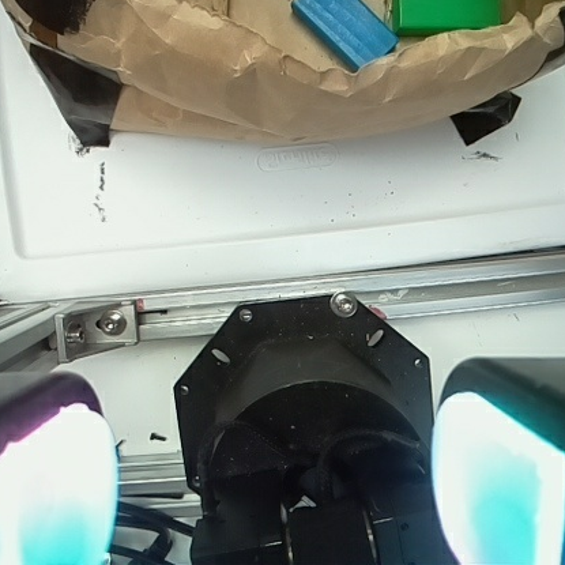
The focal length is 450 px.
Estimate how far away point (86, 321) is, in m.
0.287
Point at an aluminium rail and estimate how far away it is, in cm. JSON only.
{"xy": [455, 285], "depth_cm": 28.1}
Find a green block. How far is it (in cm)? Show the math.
Pixel: (447, 7)
Edges: (392, 7), (503, 7)
Size in the image = 503 - 392 = 111 px
Physical size ≈ 6.9 cm
Depth = focal length * physical size / size in the image = 450 * 6.9 / 111 = 28.0 cm
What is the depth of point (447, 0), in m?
0.266
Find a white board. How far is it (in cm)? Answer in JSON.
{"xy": [292, 211], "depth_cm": 29.0}
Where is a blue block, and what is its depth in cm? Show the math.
Pixel: (343, 18)
Edges: (324, 43), (364, 2)
Size in the image = sqrt((364 - 324)^2 + (43 - 2)^2) = 57 px
Physical size ≈ 3.5 cm
Depth = focal length * physical size / size in the image = 450 * 3.5 / 57 = 27.6 cm
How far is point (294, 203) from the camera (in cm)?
29.0
